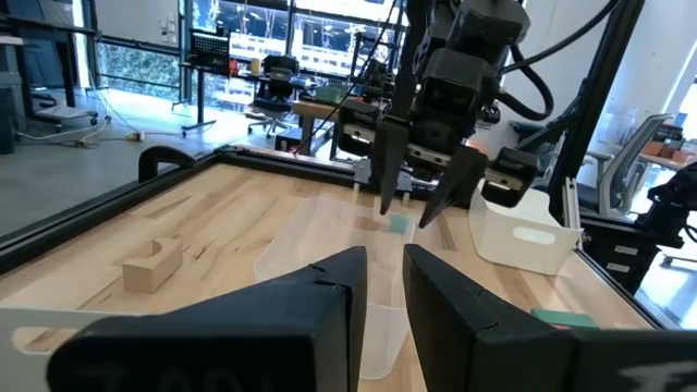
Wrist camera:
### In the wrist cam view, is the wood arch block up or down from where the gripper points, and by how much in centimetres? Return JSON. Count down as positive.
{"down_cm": 12.6}

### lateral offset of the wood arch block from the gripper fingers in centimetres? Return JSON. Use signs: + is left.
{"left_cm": 21.0}

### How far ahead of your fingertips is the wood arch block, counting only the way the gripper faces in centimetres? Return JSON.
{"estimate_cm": 21.0}

